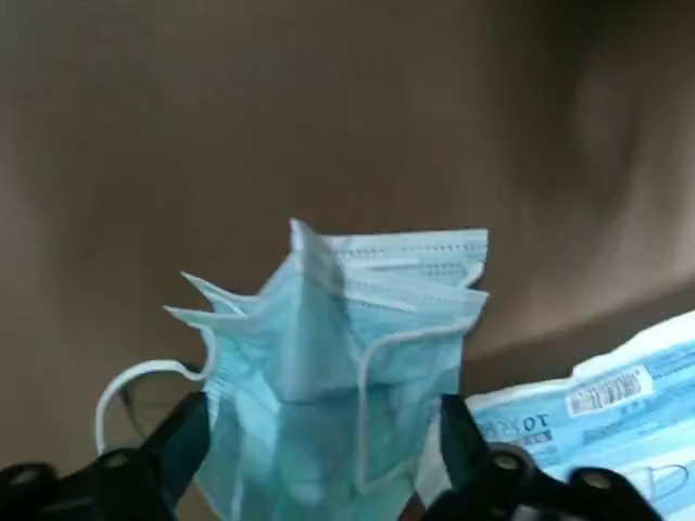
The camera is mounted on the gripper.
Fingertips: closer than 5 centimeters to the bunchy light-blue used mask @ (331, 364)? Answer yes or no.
yes
